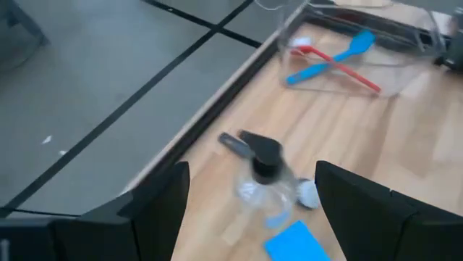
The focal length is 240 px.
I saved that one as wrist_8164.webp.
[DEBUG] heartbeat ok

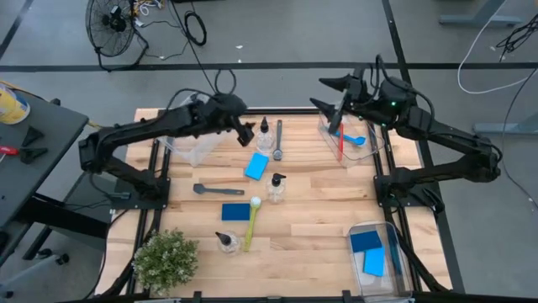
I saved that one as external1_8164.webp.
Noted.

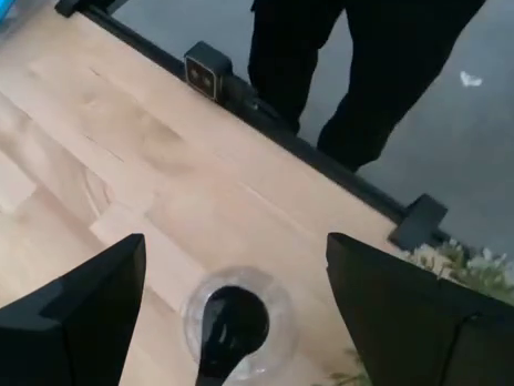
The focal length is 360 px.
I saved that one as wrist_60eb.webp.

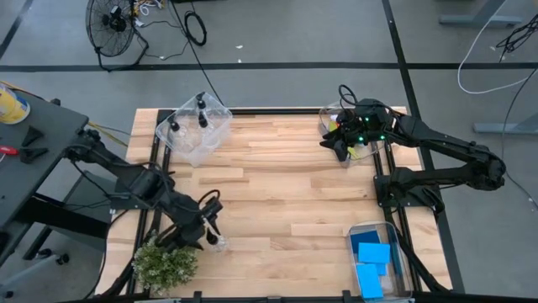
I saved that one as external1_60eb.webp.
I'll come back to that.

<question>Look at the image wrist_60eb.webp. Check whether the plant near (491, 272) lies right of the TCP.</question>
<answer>yes</answer>
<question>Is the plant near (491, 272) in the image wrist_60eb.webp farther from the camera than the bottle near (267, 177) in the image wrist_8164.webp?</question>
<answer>yes</answer>
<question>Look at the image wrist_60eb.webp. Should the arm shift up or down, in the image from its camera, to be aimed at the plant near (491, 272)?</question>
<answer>down</answer>
